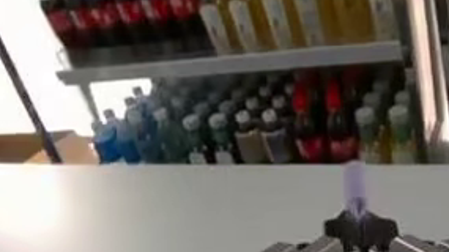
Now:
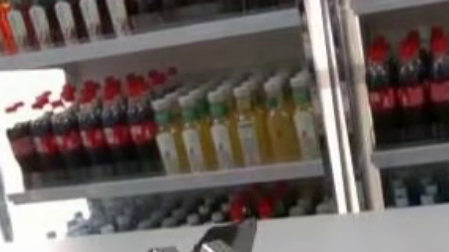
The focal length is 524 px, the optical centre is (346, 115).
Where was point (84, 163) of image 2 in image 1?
[126, 40]
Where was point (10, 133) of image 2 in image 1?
[44, 5]
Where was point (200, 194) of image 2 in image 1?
[262, 74]
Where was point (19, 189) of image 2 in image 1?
[66, 67]
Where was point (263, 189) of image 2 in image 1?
[332, 72]
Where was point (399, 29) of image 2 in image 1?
out of view
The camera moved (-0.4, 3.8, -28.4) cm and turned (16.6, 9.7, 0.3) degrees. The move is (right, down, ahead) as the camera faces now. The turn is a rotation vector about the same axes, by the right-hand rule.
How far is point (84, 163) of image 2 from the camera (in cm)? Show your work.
Same point in image 1: (126, 40)
Lens distortion: small
Corrected for the turn = (126, 40) rotated by (-16.6, -9.7, -0.3) degrees = (12, 195)
Disparity in x = 12 − 84 = -72 px
Pixels from centre = 12 − 346 = -334 px
Depth = (focal length × move right − pixels from centre × move ahead) / disparity = (524 × (-0.4) − (-334) × (-28.4)) / (-72) = (-209.6 − 9485.6) / (-72) = -9695.2 / (-72) = 134.7 cm
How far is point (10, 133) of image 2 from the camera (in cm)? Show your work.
Same point in image 1: (44, 5)
Lens distortion: small
Corrected for the turn = (44, 5) rotated by (-16.6, -9.7, -0.3) degrees = (-81, 157)
Disparity in x = -81 − 10 = -91 px
Pixels from centre = -81 − 346 = -427 px
Depth = (focal length × move right − pixels from centre × move ahead) / disparity = (524 × (-0.4) − (-427) × (-28.4)) / (-91) = (-209.6 − 12126.8) / (-91) = -12336.4 / (-91) = 135.6 cm
